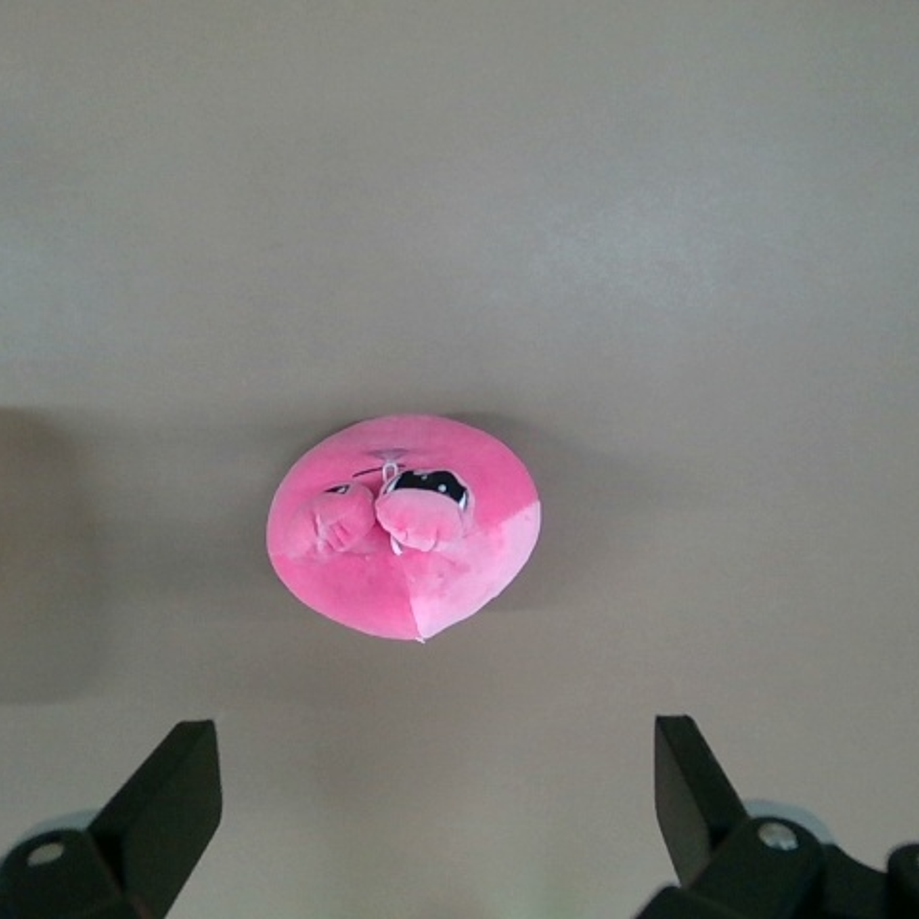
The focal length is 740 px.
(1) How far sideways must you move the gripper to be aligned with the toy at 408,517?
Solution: Left: 1.2 inches.
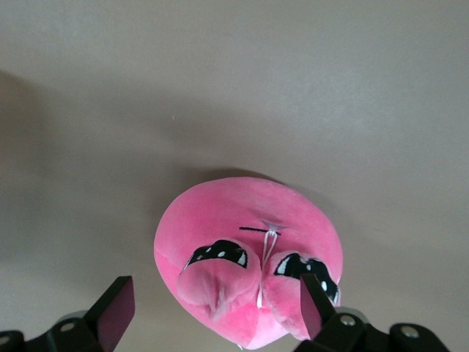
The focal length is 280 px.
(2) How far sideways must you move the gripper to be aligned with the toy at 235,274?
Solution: Right: 0.4 inches.
